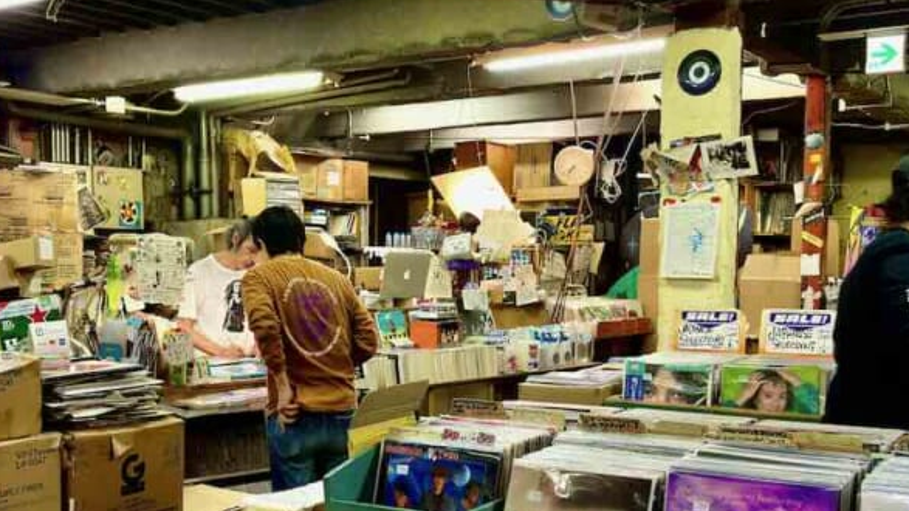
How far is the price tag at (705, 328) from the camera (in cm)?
409.8
